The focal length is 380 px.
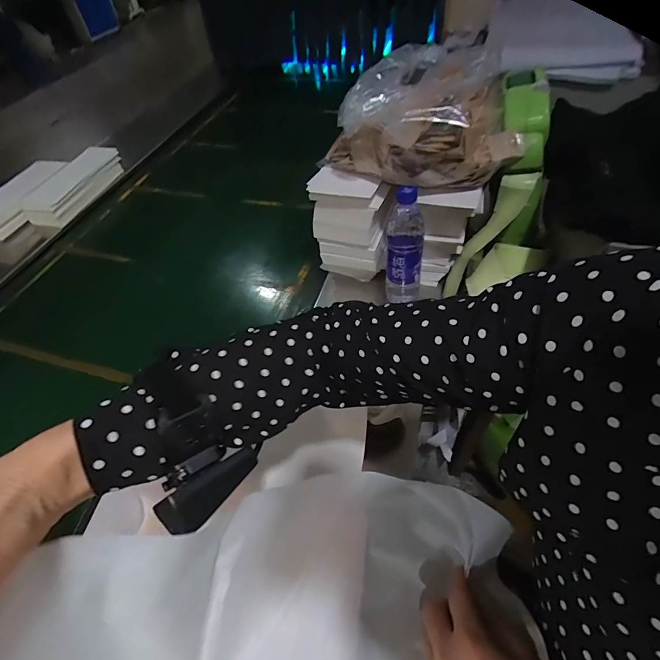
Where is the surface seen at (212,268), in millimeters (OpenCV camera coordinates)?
(-348, -182, 1131)

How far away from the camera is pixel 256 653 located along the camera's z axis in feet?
1.04

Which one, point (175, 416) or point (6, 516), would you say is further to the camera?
point (175, 416)

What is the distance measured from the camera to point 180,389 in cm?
24.5

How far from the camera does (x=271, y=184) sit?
4.711 feet

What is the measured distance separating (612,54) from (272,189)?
1252mm

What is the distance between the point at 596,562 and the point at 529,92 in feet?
2.33

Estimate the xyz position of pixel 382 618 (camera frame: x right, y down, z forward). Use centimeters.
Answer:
(4.7, 26.2, 34.6)

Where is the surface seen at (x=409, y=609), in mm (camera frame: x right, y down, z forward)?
(74, 261, 355)

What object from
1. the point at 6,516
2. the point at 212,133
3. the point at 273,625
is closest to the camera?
the point at 6,516

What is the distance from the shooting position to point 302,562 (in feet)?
1.16

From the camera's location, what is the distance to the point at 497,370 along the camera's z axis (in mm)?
227

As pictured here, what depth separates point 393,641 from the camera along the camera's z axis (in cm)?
33.7

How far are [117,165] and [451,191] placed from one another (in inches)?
43.26

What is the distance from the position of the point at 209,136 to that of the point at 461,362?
1.44 meters

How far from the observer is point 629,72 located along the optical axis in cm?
137.3

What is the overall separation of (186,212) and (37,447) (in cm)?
99.8

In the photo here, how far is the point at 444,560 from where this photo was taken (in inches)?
14.69

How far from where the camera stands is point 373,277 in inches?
30.94

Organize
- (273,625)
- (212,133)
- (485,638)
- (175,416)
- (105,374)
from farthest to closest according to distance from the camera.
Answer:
1. (212,133)
2. (105,374)
3. (273,625)
4. (485,638)
5. (175,416)

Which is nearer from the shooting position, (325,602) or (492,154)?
(325,602)

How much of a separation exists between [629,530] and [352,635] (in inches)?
10.12

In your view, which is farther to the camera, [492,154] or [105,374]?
[105,374]
